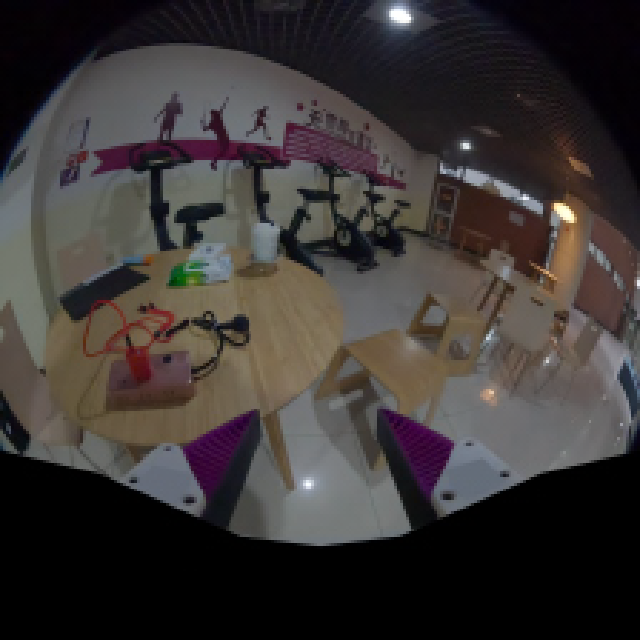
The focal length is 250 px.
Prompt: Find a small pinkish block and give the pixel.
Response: 150,370

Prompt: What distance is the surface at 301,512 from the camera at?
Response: 0.81 m.

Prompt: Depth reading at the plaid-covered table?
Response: Not in the image.

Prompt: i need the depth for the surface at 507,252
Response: 5.19 m.

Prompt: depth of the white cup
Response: 0.76 m.

